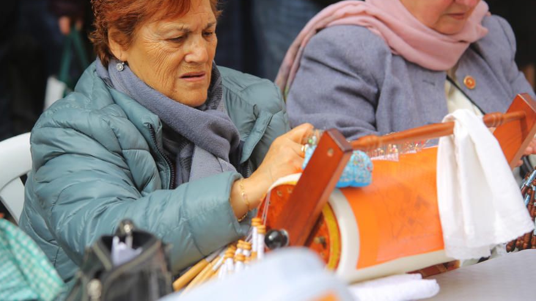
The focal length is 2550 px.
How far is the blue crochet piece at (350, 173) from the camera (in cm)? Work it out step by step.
Edges: (302, 163), (372, 171)
Physical size: about 10.5 cm
Apparent size = sqrt((372 - 302)^2 + (171 - 163)^2) = 70 px
Distance from the camera = focal length * physical size / apparent size = 2550 * 10.5 / 70 = 382.5 cm
